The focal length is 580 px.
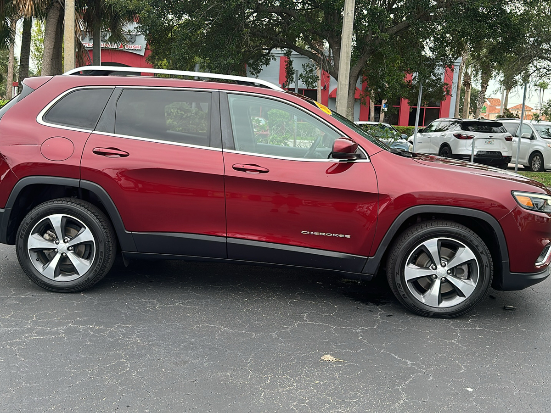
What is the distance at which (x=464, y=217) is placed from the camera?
14.5 ft

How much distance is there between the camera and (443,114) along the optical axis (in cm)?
4065

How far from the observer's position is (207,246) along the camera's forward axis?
4.47 m

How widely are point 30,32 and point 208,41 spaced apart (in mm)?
8847

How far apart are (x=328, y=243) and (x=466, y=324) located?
120 centimetres

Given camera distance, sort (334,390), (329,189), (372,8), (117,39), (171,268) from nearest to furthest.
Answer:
(334,390)
(329,189)
(171,268)
(372,8)
(117,39)

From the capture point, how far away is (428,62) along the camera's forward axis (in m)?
16.7

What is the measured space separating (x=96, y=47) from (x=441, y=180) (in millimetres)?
20000

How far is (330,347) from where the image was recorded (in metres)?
3.82

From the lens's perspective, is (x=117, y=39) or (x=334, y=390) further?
(x=117, y=39)

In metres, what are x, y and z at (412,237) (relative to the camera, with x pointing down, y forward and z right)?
(0.23, 4.33, 1.01)

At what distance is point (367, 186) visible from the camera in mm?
4280

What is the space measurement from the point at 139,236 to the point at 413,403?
7.92 feet

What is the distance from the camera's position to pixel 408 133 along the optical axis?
27.8 m

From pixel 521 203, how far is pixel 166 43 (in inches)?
589

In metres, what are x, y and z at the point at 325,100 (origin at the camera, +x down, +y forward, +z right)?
(-7.25, 40.00, 3.44)

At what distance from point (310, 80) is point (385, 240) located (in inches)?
740

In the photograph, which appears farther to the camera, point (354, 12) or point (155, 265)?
point (354, 12)

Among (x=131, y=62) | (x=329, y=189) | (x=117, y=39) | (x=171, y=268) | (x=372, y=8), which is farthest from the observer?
(x=131, y=62)

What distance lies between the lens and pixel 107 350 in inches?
142

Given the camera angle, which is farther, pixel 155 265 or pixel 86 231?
pixel 155 265

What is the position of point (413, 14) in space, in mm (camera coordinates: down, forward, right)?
(-5127, 15649, 3666)

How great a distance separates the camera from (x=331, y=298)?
15.9ft
